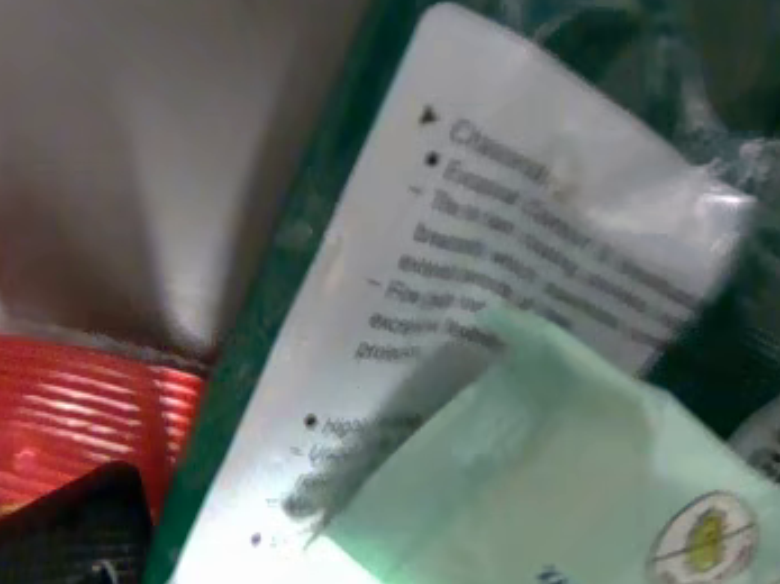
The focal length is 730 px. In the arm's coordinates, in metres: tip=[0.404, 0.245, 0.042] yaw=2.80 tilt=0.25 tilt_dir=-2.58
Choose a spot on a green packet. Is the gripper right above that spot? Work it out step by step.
Green packet: pixel (670, 135)
Going straight down, the gripper lands at: (485, 506)
Gap right in the image ~ 0.022 m
Gap up in the image ~ 0.048 m
Image right, in the arm's axes = (cos(yaw), sin(yaw)) = (cos(2.80), sin(2.80)) = (-0.942, 0.335)
Image up, in the arm's axes = (-sin(yaw), cos(yaw)) = (-0.335, -0.942)
Move = gap right * image right + gap up * image up = 0.022 * (-0.942, 0.335) + 0.048 * (-0.335, -0.942) = (-0.037, -0.038) m
New position = tip + move = (0.404, 0.245) + (-0.037, -0.038) = (0.367, 0.207) m
Distance to move = sqrt((-0.037)**2 + (-0.038)**2) = 0.053 m
Lined up (within 0.02 m)? 0.053 >= 0.02, so no
